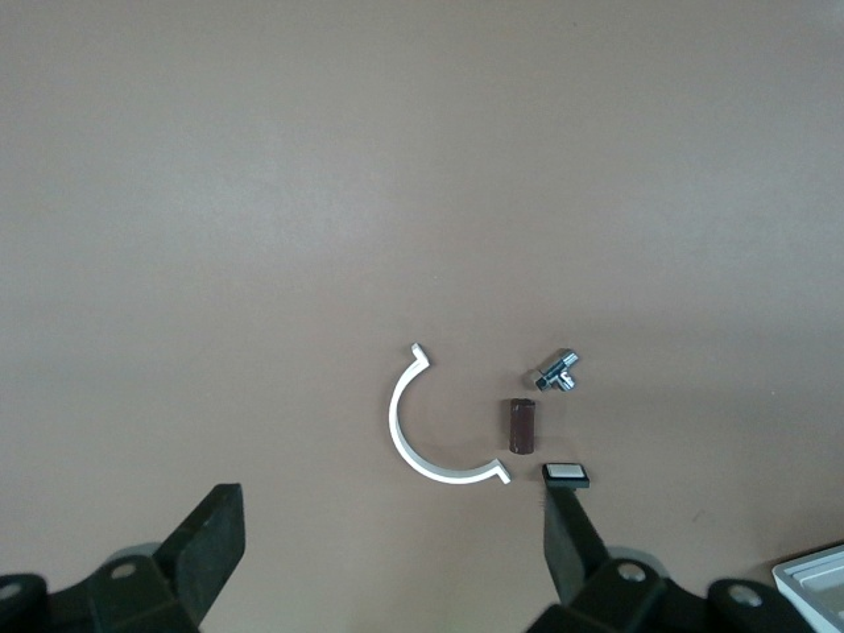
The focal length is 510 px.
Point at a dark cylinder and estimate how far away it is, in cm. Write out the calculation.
Location: (522, 408)
Opposite edges: (521, 454), (523, 399)
Apparent span = √((523 - 521)² + (454 - 399)²) = 55 px
Physical span ≈ 6.6 cm
Distance = focal length · physical span / apparent span = 510 · 6.6 / 55 = 61.2 cm
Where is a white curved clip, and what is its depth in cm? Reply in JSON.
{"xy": [420, 464], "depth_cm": 61.6}
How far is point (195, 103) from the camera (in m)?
0.592
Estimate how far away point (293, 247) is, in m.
0.610
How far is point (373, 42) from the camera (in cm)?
57.5
